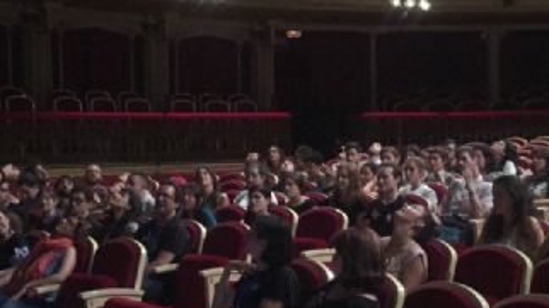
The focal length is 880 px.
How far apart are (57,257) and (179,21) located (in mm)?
10233

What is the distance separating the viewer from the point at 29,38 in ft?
43.1

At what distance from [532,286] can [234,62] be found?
12475 mm

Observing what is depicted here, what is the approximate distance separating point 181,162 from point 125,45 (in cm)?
393

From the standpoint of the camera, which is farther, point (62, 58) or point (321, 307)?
point (62, 58)

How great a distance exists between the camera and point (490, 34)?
16.2 metres

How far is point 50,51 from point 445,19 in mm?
6878

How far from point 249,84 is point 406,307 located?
1295cm

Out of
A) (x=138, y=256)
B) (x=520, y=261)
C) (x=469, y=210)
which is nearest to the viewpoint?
(x=520, y=261)

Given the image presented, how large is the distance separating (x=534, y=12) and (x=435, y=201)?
29.3ft

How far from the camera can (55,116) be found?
34.7 ft

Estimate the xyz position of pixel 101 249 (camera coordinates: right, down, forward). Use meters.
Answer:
(-1.03, 0.57, 5.25)

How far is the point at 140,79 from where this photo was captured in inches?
589

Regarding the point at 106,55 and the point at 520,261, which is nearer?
the point at 520,261

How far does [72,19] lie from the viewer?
46.1 ft

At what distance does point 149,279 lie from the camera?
548cm

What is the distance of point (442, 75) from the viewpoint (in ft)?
55.6

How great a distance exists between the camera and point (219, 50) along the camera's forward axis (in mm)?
15682

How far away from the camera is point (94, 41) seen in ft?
47.5

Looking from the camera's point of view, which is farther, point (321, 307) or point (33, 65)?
point (33, 65)

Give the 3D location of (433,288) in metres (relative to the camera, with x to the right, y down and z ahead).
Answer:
(0.56, 0.47, 3.06)

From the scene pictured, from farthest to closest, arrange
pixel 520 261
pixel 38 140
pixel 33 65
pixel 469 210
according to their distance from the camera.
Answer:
pixel 33 65 > pixel 38 140 > pixel 469 210 > pixel 520 261

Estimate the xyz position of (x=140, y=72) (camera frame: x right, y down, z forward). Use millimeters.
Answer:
(-2251, -1377, 14935)
